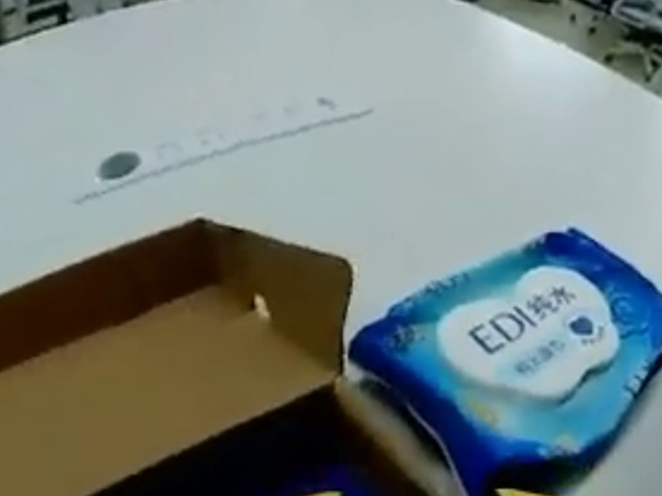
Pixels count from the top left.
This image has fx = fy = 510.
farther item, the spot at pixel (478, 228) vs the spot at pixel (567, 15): spot at pixel (567, 15)
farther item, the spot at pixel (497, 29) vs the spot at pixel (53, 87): spot at pixel (497, 29)
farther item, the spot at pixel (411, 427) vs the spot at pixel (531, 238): spot at pixel (531, 238)
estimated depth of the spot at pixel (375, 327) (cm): 24.1
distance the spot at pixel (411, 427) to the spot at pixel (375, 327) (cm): 5.4
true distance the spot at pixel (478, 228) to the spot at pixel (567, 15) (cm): 440.7
